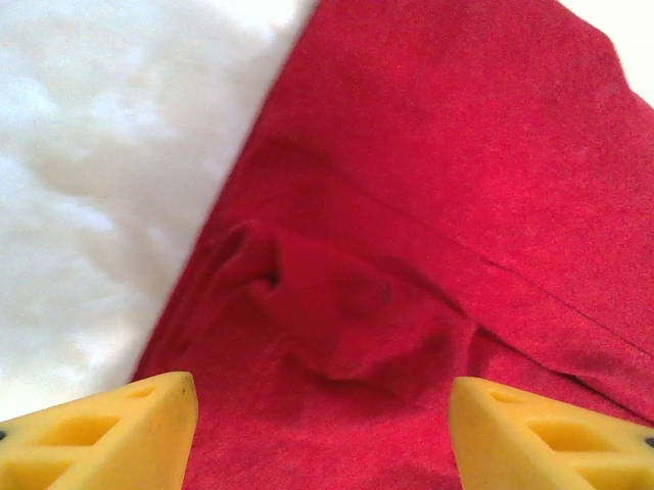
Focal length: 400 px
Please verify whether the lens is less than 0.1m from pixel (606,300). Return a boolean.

false

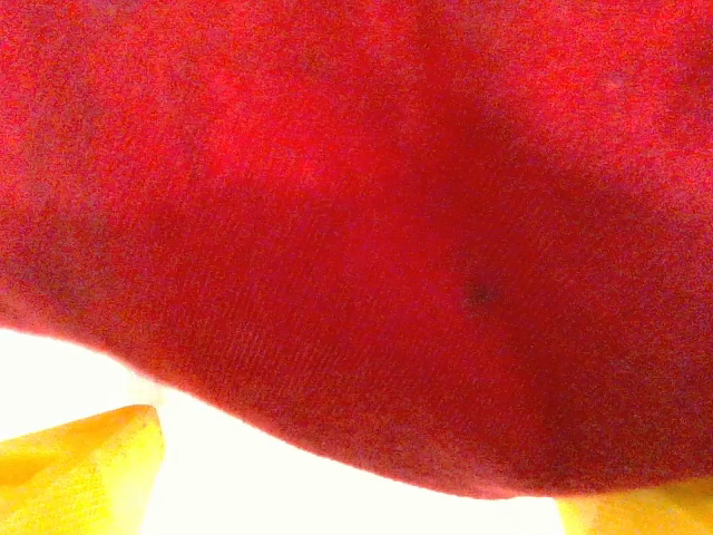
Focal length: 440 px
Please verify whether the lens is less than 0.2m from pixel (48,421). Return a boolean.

true

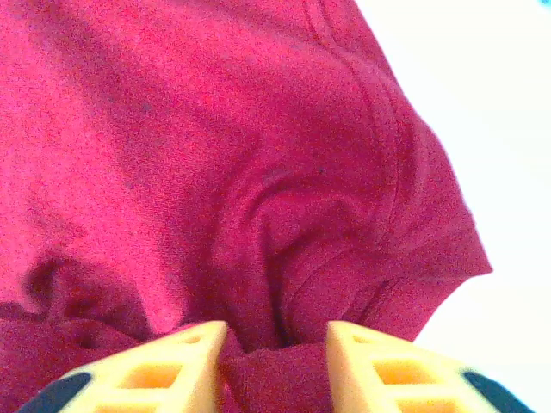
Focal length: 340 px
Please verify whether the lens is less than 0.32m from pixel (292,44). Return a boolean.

true

